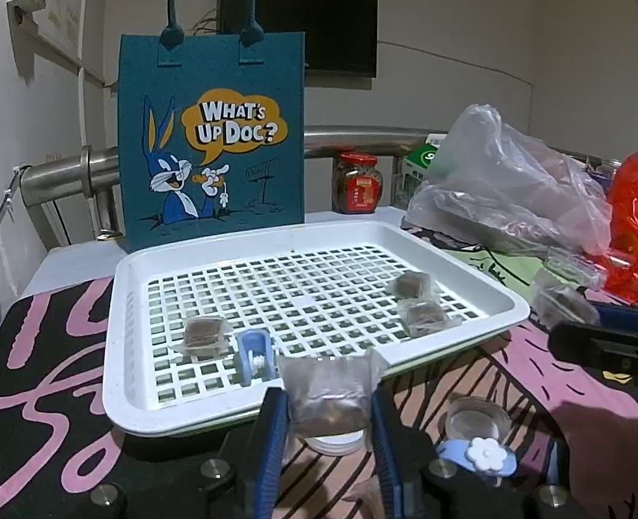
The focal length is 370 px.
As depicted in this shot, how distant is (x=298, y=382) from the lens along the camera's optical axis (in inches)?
4.54

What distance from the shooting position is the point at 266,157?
0.51 meters

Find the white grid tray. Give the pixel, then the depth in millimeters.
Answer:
(122, 352), 207 millimeters

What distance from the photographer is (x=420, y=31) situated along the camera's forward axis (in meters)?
1.75

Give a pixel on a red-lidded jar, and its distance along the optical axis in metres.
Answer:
(357, 183), 0.617 metres

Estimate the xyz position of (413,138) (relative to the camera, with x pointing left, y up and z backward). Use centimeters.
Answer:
(-18.8, 24.7, -70.9)

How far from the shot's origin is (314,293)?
1.111ft

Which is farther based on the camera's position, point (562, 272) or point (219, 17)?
point (219, 17)

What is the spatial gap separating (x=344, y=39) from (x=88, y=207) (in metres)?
1.34

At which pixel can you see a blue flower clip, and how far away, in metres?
[484, 455], 0.153 metres

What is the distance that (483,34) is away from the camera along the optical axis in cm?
191.5

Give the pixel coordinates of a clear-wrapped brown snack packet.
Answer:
(330, 377)

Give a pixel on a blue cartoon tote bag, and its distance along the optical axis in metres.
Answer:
[212, 135], 0.474 metres

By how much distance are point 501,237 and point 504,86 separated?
2.28 meters

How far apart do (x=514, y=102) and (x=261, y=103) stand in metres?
2.45

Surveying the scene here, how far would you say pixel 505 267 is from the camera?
437 millimetres

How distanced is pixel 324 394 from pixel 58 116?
2.826 ft

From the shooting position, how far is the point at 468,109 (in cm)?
46.2

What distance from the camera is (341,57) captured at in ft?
5.17

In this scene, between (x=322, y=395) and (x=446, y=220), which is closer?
(x=322, y=395)

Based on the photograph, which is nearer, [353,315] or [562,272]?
[353,315]

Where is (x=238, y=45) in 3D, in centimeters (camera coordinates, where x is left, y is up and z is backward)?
(11.1, 29.9, -44.7)
